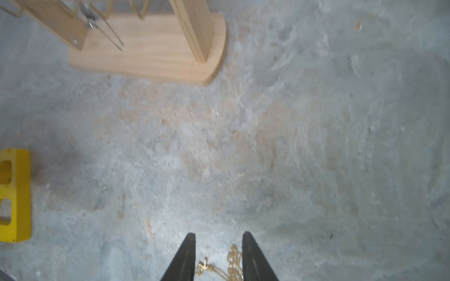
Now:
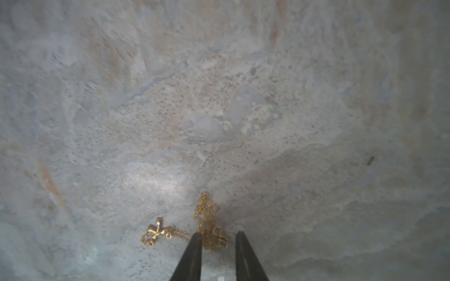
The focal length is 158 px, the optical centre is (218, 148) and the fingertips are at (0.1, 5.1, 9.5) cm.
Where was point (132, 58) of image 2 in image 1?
[204, 169]
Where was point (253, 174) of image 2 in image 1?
[262, 236]
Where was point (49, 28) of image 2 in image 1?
[169, 153]
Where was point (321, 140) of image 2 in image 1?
[300, 220]
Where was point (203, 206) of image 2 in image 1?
[232, 252]
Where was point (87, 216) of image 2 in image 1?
[164, 250]
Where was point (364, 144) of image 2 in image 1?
[325, 225]
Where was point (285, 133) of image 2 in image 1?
[280, 214]
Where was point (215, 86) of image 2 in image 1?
[243, 185]
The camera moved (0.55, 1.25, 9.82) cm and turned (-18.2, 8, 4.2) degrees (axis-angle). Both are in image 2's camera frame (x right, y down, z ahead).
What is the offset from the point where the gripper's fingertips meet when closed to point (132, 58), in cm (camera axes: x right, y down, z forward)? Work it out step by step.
In image 1: (204, 169)
Lens distortion: small, but non-square pixels can throw off triangulation
Estimated depth ≈ 9.2 cm
Right of the camera ≈ -5.0 cm
Down from the camera ≈ -4.9 cm
Offset = (right, down, depth) - fingertips = (-5.0, -4.9, 9.2) - (0.1, 5.1, 9.5) = (-5.1, -10.0, -0.3) cm
Between the fingers? no
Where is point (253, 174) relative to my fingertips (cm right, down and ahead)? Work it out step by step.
In image 1: (262, 236)
Lens distortion: small, but non-square pixels can throw off triangulation
Estimated depth ≈ 9.8 cm
Right of the camera = (x - centre x) × depth / focal length = (253 - 218) × 9.8 / 158 = 2.2 cm
Down from the camera = (y - centre y) × depth / focal length = (174 - 148) × 9.8 / 158 = 1.6 cm
Offset = (right, down, depth) - fingertips = (2.2, 1.6, 9.8) - (0.1, 5.1, 9.5) = (2.1, -3.5, 0.3) cm
Between the fingers? no
